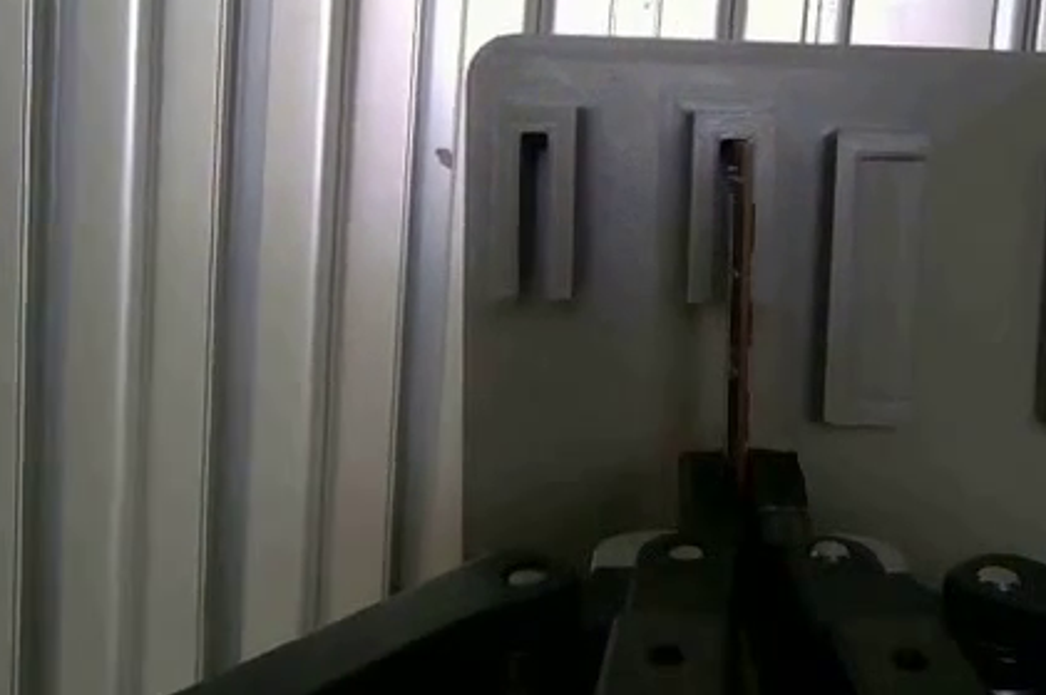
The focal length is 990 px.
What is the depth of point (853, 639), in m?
0.097
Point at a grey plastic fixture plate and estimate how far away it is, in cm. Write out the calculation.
Position in the image: (1014, 358)
Edges: (943, 569), (963, 53)
Size in pixels = sqrt((963 - 943)^2 + (569 - 53)^2) = 516 px
True size ≈ 10.8 cm
Depth = focal length * true size / size in pixels = 990 * 10.8 / 516 = 20.7 cm
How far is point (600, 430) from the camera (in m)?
0.202
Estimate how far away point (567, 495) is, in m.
0.204
